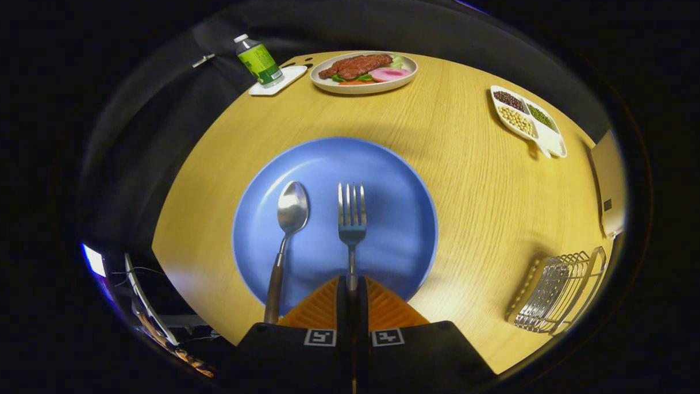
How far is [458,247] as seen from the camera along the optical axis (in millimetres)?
157

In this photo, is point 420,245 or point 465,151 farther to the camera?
point 465,151

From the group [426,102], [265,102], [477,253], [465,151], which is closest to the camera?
[477,253]

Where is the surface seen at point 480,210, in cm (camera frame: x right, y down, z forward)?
(13.9, 1.4, 16.5)

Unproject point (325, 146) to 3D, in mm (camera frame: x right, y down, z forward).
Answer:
(-28, -66, 207)

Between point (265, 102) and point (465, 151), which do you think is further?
point (265, 102)

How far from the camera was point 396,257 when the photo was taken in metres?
0.158

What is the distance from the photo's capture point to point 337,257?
17.2 cm

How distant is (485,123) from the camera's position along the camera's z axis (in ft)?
0.682

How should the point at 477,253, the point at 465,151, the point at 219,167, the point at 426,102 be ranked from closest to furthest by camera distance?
the point at 477,253 < the point at 465,151 < the point at 426,102 < the point at 219,167

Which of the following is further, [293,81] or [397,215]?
[293,81]

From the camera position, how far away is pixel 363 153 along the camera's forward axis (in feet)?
0.658

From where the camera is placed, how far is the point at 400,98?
0.256 metres

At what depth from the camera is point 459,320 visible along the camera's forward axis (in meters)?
0.122

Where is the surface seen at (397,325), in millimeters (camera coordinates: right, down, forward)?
(23, 73, 71)

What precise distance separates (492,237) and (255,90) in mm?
599

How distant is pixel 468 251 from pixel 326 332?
0.157 metres

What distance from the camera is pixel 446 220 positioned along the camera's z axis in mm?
170

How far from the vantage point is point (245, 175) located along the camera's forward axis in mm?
252

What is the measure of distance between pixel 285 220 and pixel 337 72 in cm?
33.9

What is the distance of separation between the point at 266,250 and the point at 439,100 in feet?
1.129

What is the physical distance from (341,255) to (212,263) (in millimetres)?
198

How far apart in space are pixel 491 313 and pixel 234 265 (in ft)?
1.020
